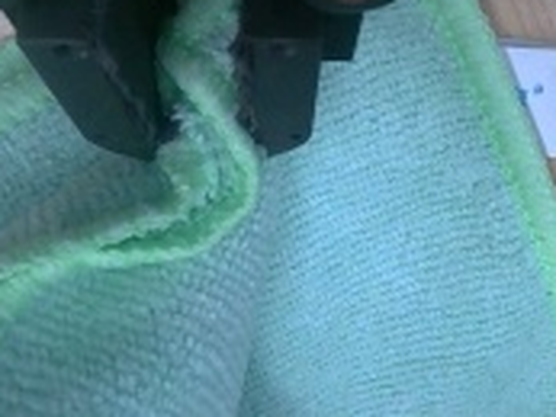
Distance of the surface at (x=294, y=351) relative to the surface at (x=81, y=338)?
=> 58 mm
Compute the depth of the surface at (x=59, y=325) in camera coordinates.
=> 92 mm
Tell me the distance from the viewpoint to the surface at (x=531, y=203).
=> 139 mm
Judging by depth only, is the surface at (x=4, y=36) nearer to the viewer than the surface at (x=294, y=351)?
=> Yep
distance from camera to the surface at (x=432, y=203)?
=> 133 mm
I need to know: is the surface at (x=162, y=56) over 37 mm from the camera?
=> Yep
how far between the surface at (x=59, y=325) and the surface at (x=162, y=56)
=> 37 mm
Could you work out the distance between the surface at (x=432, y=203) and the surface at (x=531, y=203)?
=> 22 mm
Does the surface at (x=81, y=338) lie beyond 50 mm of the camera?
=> Yep
